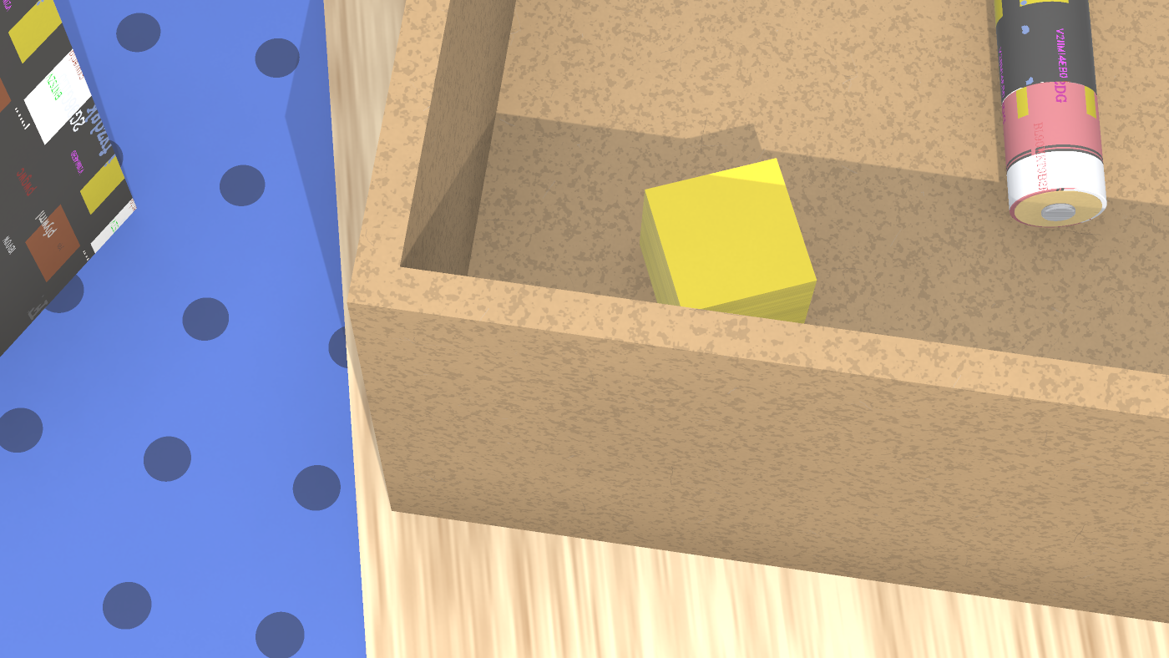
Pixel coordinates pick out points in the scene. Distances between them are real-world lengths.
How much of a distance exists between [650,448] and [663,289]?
7.2 centimetres

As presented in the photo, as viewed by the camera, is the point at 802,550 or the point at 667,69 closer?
the point at 802,550

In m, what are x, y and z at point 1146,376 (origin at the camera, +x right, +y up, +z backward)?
(0.092, -0.008, -0.376)

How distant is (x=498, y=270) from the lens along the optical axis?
1.663ft

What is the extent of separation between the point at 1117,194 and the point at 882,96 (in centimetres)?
5.7

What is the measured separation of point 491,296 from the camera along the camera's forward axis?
379 mm

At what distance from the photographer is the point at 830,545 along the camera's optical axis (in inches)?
18.38

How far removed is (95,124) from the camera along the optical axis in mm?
471

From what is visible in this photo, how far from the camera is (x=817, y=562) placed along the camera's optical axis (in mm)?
480

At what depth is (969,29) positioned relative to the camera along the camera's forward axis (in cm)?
53.1

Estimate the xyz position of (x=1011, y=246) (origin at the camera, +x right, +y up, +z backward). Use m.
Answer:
(0.095, 0.018, -0.511)

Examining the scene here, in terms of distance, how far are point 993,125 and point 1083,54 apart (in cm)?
2.7

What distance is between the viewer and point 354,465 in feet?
1.62

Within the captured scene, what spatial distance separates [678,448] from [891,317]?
98 millimetres

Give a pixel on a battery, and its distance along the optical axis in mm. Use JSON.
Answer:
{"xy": [1050, 112], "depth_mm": 500}

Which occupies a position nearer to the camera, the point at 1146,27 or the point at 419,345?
the point at 419,345

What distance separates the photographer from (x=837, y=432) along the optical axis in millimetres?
402
